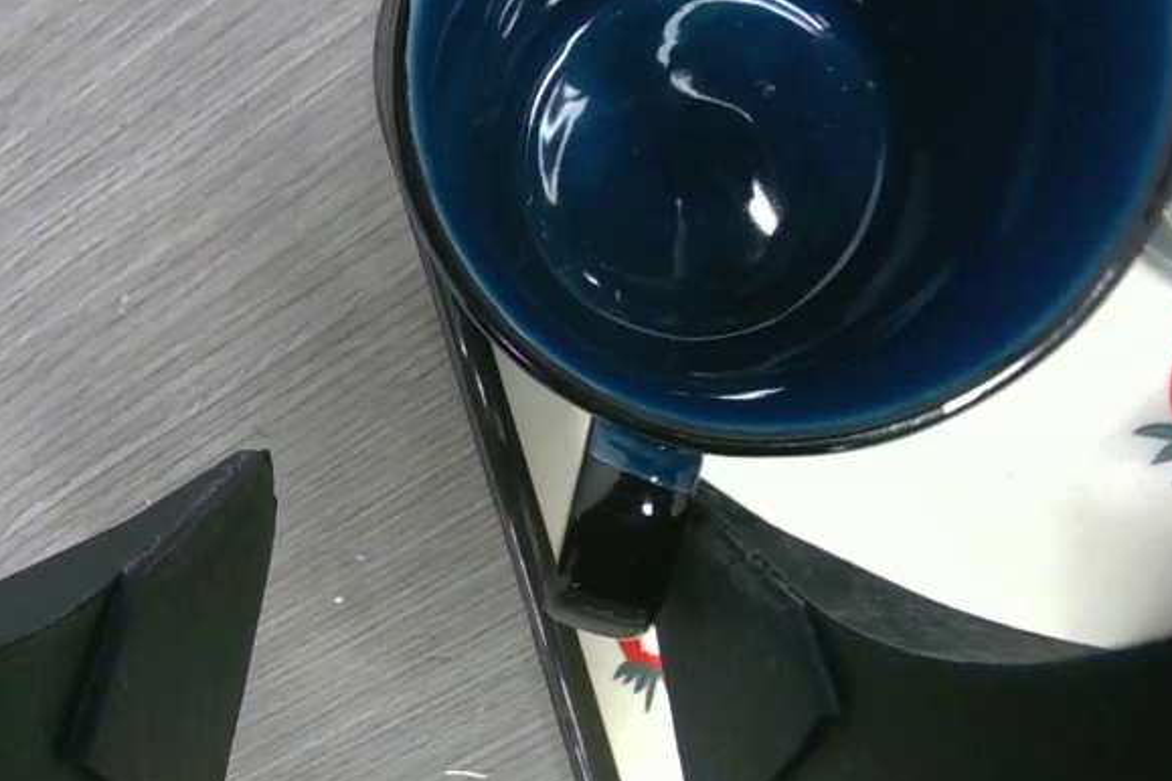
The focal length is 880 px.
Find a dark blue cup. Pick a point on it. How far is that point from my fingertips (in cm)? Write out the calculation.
Where the fingertips would meet: at (452, 481), depth ≈ 14.9 cm
Dark blue cup: at (786, 112), depth ≈ 15.8 cm
Ahead = object depth - fingertip depth = 15.8 - 14.9 = 0.9 cm
Right of the fingertips ≈ 6.0 cm
Down from the fingertips ≈ -6.6 cm
Total distance = √(ahead² + right² + down²) = √(0.9² + 6.0² + (-6.6)²) = 9.0 cm
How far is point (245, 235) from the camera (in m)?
0.200
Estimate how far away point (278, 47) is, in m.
0.195
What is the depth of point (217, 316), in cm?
20.3
